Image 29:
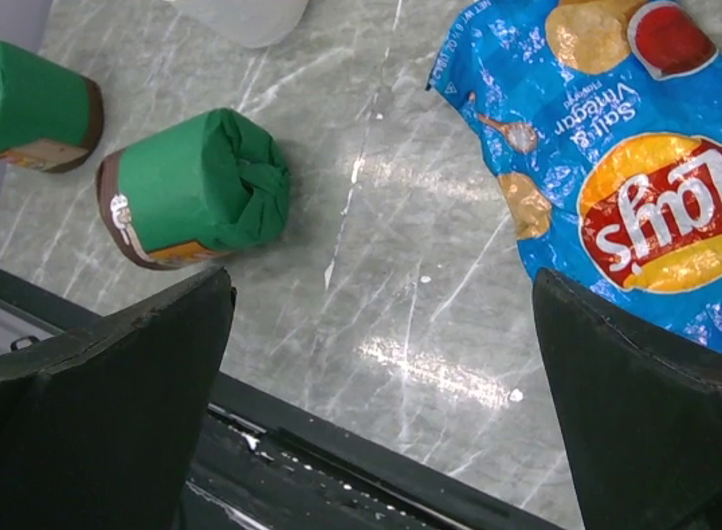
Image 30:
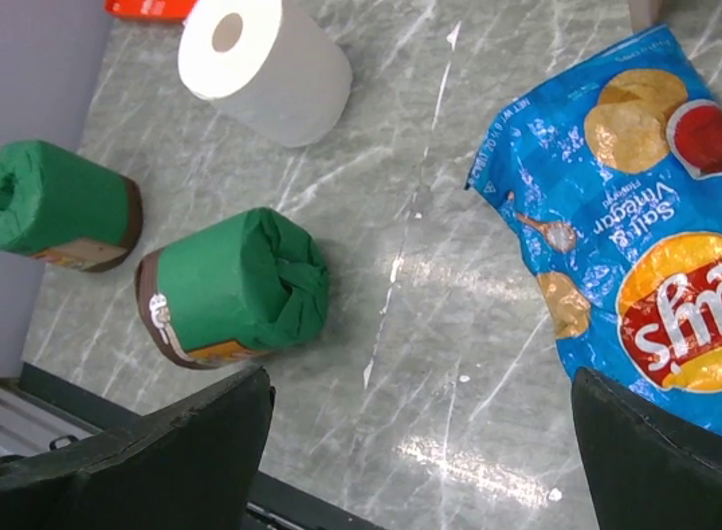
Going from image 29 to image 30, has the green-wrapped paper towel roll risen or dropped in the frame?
Dropped.
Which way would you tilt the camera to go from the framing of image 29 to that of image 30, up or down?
Up.
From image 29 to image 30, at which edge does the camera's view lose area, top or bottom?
Bottom.
